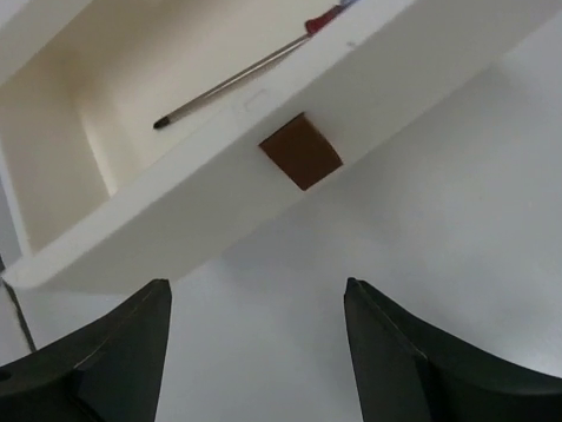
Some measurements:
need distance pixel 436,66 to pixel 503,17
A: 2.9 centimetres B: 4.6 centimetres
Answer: A
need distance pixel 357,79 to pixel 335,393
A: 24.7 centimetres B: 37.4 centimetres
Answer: A
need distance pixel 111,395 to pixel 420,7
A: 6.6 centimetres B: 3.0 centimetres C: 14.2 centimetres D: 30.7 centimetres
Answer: C
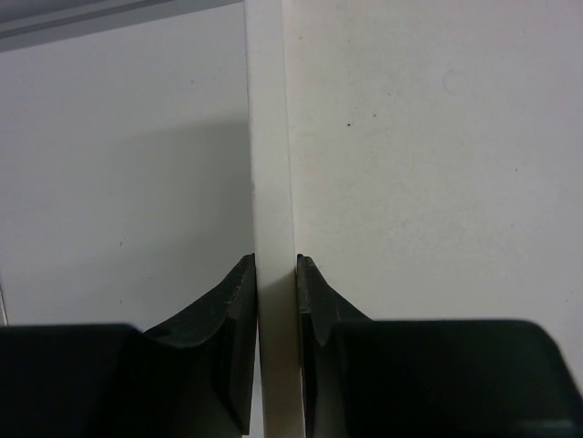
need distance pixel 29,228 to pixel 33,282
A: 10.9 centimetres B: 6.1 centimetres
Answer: B
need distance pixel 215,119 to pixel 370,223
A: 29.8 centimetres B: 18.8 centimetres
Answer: A
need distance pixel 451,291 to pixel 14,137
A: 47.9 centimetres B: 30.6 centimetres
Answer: A
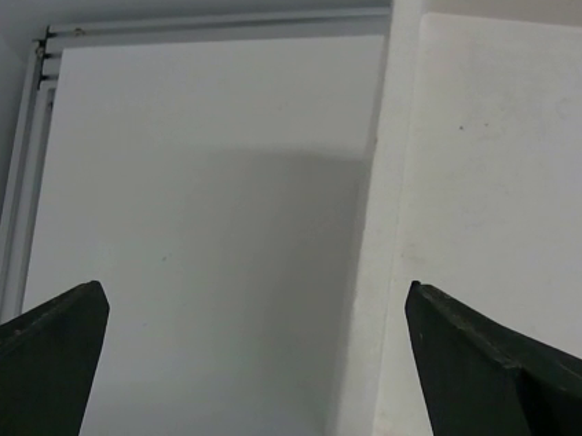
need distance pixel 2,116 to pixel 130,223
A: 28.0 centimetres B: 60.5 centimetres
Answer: A
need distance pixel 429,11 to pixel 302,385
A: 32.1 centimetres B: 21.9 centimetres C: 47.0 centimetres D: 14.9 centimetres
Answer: A
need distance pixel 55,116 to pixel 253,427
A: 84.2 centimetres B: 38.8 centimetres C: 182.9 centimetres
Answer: B
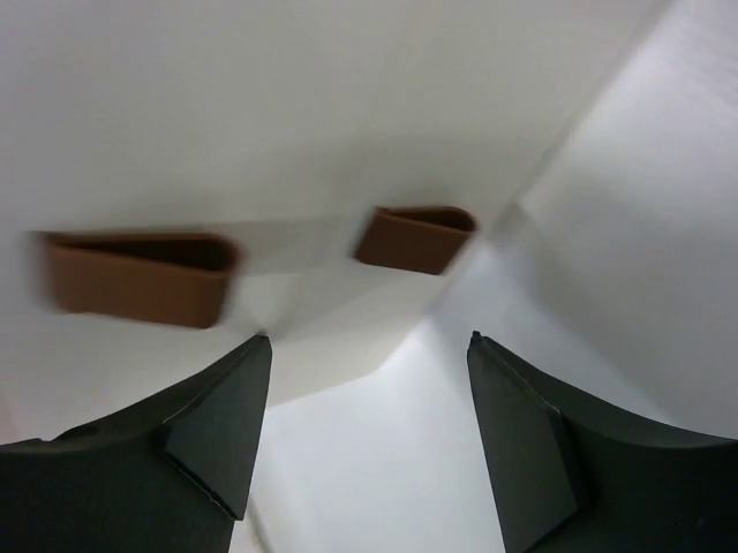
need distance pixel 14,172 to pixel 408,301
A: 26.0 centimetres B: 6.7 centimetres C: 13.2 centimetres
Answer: C
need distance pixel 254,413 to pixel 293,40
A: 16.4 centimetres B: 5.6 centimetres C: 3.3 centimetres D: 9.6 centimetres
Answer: D
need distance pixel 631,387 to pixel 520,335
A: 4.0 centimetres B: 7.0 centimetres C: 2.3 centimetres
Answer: A
